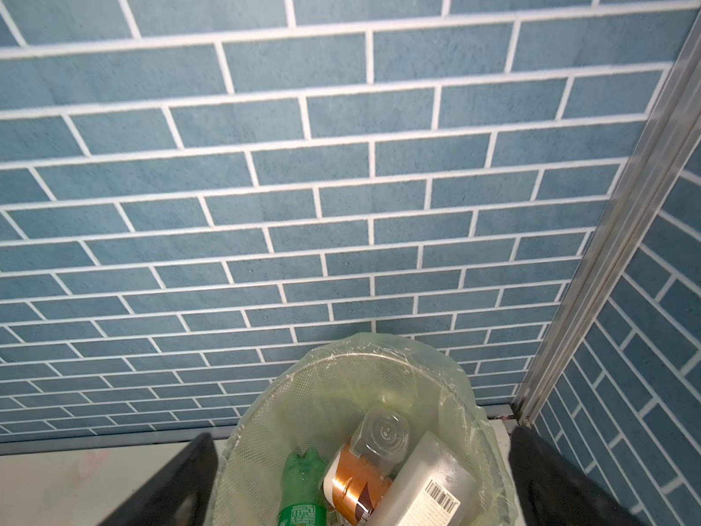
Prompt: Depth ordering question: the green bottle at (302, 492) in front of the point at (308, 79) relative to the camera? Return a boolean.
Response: False

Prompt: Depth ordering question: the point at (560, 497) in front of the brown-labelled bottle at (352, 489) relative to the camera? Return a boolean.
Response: True

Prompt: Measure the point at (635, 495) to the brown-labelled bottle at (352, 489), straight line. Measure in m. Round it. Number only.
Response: 0.38

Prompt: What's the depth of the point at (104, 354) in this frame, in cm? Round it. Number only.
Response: 48

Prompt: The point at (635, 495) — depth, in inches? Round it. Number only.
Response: 14

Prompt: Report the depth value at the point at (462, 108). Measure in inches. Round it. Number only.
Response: 11

